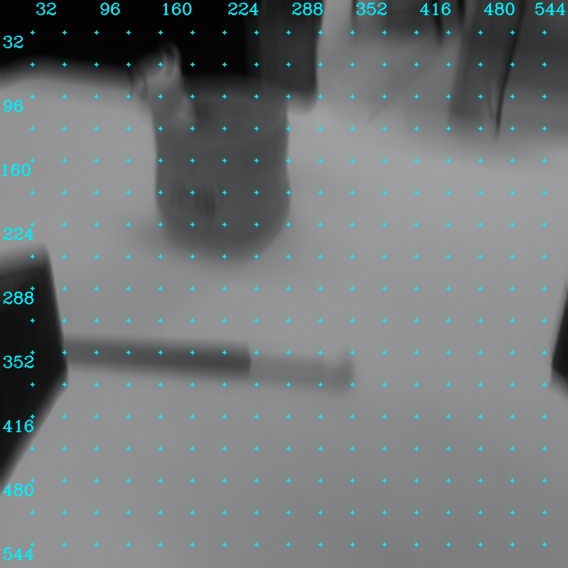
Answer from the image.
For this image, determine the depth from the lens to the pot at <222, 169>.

288 millimetres

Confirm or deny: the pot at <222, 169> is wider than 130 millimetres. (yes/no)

No

